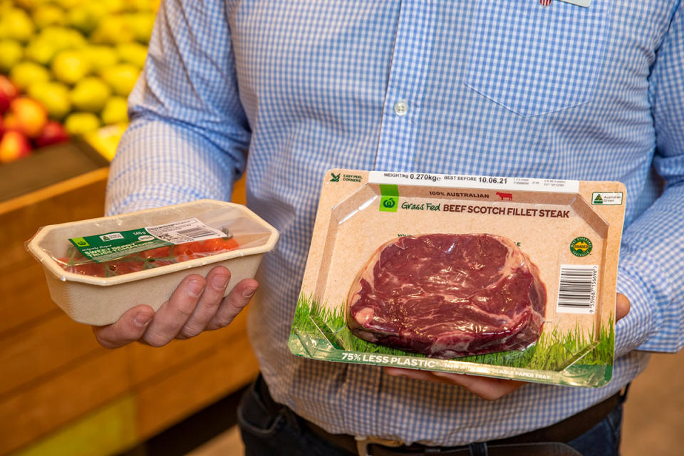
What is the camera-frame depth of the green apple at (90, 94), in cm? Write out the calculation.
Edge pixels: (70, 94), (110, 94)
Real span across the line of sight ≈ 15.3 cm
Apparent span = 110 - 70 = 40 px
Focal length ≈ 610 px
Depth = focal length × real span / apparent span = 610 × 15.3 / 40 = 233.3 cm
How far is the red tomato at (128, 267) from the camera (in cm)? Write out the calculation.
Edge pixels: (106, 269), (145, 261)
Real span across the line of sight ≈ 6.0 cm
Apparent span = √((145 - 106)² + (269 - 261)²) = 40 px
Depth = focal length × real span / apparent span = 610 × 6.0 / 40 = 91.5 cm
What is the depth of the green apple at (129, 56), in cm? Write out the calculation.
Edge pixels: (115, 47), (145, 59)
Real span across the line of sight ≈ 13.1 cm
Apparent span = √((145 - 115)² + (59 - 47)²) = 32 px
Depth = focal length × real span / apparent span = 610 × 13.1 / 32 = 249.7 cm
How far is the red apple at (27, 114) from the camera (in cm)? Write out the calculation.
Edge pixels: (11, 102), (47, 122)
Real span across the line of sight ≈ 14.7 cm
Apparent span = √((47 - 11)² + (122 - 102)²) = 41 px
Depth = focal length × real span / apparent span = 610 × 14.7 / 41 = 218.7 cm
